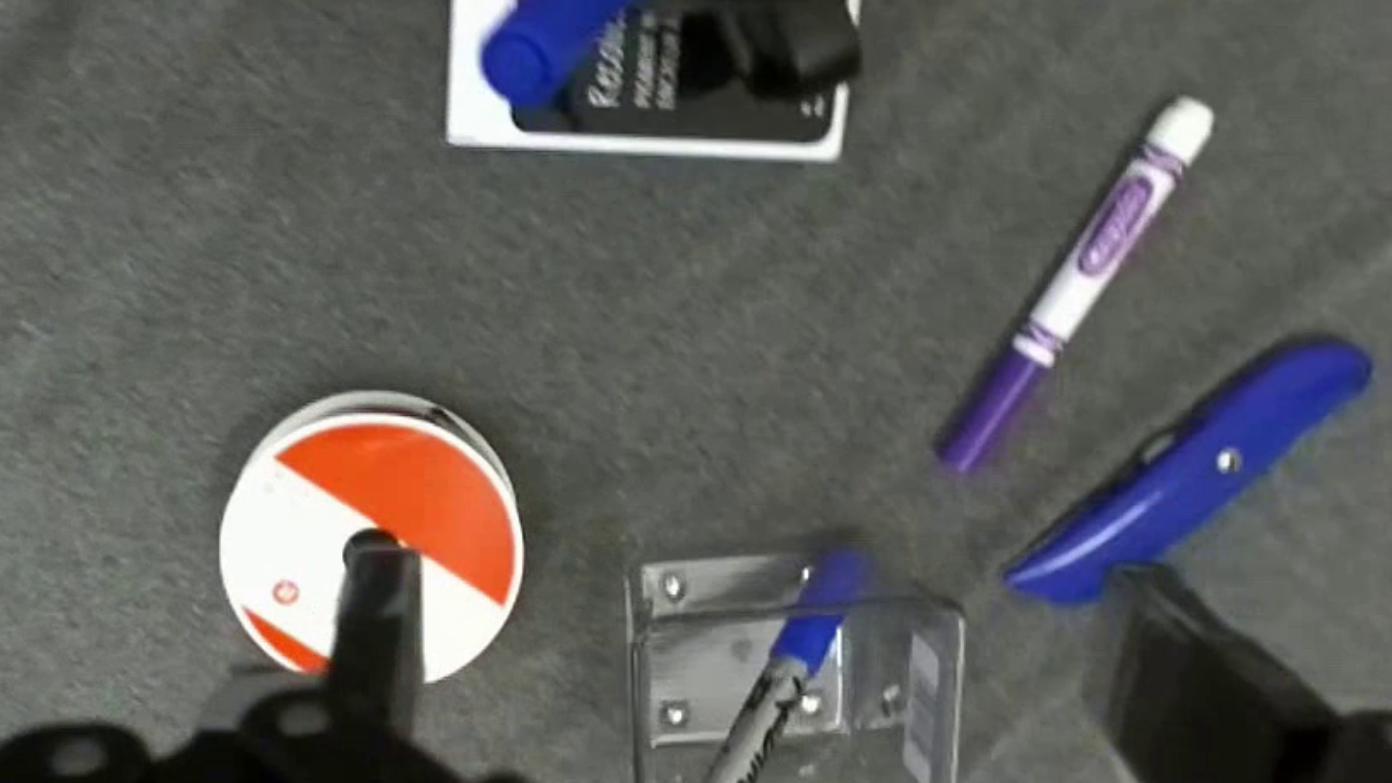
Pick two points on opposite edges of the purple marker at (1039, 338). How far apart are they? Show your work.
Actual size ~ 14.1 cm
Edges: (953, 468), (1198, 102)
Size in the image = sqrt((1198 - 953)**2 + (468 - 102)**2) = 440 px
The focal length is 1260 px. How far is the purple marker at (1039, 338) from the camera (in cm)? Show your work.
Depth = focal length * actual size / size in the image = 1260 * 14.1 / 440 = 40.4 cm
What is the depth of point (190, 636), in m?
0.448
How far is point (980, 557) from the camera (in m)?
0.458
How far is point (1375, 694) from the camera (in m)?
0.489
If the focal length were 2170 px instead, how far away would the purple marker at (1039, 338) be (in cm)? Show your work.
Depth = focal length * actual size / size in the image = 2170 * 14.1 / 440 = 69.5 cm
